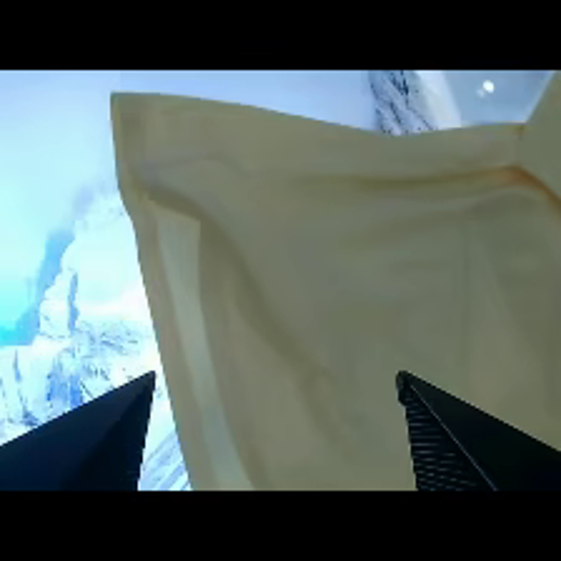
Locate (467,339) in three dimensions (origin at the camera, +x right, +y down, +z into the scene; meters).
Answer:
(0.187, 0.045, 0.549)

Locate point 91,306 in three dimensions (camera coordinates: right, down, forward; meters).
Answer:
(-0.132, 0.013, 0.467)

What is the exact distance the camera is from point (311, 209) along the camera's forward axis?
0.545 m

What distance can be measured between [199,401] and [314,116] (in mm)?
293

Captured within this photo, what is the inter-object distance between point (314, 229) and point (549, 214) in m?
0.268

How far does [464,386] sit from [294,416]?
163mm

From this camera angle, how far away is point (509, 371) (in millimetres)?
552

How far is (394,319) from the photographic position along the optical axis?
53.4 cm

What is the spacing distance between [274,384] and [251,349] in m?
0.034

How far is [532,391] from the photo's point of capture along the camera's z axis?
553 millimetres

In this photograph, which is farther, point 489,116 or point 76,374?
point 489,116

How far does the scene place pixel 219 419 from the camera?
465 mm

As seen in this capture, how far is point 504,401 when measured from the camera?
1.776 ft

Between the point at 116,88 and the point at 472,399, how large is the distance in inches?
16.34

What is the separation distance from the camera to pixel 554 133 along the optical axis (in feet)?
2.143

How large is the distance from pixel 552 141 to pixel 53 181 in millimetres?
513

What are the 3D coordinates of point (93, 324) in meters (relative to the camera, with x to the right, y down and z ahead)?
(-0.129, 0.026, 0.464)

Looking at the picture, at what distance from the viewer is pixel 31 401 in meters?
0.437

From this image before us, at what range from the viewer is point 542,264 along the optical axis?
603mm
